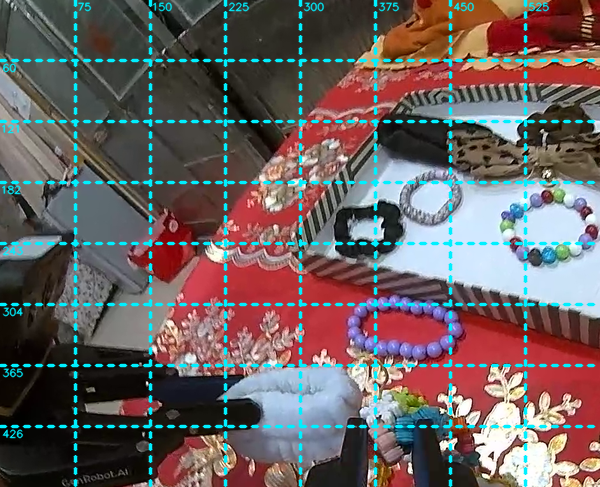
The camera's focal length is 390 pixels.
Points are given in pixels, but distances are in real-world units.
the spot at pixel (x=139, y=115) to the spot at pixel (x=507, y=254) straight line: 73.8 in.
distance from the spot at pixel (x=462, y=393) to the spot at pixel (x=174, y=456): 10.4 in.
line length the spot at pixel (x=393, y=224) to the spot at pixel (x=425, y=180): 2.4 in.
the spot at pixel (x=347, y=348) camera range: 10.6 in.
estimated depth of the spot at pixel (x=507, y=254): 9.3 in.
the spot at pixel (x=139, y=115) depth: 68.2 in.
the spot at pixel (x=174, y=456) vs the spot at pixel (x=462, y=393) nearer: The spot at pixel (x=462, y=393).
